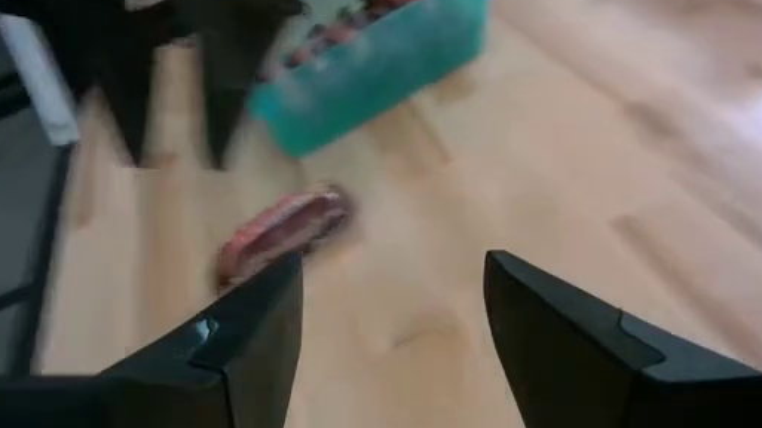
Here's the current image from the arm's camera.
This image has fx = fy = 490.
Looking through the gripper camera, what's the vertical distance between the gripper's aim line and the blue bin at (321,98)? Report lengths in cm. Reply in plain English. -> In the wrist camera image, the vertical offset of the blue bin at (321,98) from the gripper's pointing line is 0.5 cm up.
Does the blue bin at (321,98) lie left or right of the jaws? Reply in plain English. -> To grasp the blue bin at (321,98), the jaws have to slide left.
